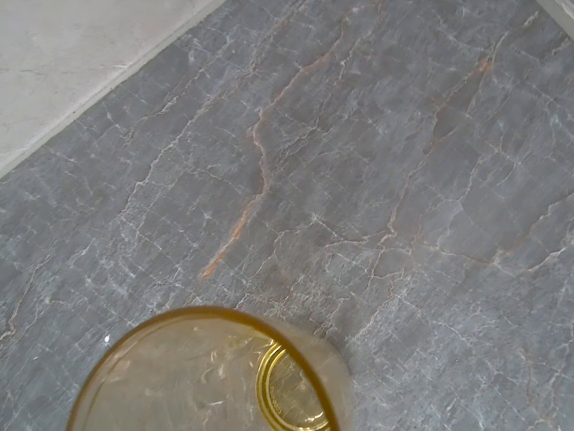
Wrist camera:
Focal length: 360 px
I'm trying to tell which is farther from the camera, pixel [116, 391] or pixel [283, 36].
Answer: pixel [283, 36]
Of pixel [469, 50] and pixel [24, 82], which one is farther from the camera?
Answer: pixel [24, 82]
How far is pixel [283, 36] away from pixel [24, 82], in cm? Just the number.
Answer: 19.8
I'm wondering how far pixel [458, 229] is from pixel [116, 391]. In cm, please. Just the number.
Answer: 20.1
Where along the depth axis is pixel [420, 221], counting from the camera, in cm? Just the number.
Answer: 23.2
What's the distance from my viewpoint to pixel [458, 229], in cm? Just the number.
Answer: 22.4
